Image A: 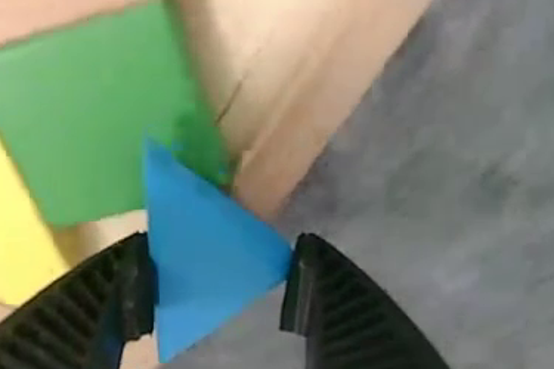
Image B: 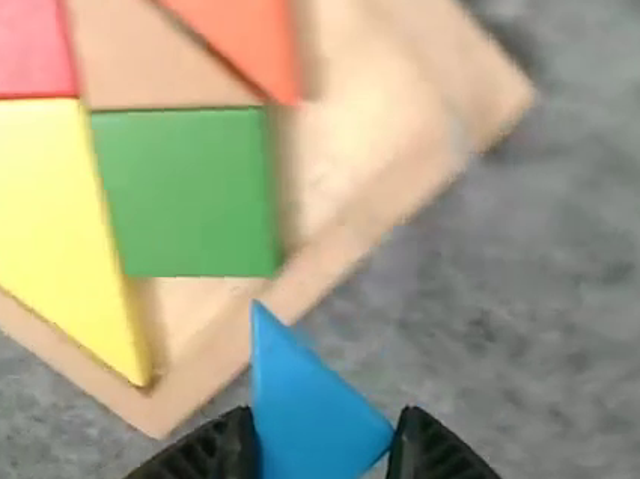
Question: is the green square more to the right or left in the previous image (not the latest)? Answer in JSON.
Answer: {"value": "left"}

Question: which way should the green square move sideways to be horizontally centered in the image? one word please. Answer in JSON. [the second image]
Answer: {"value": "right"}

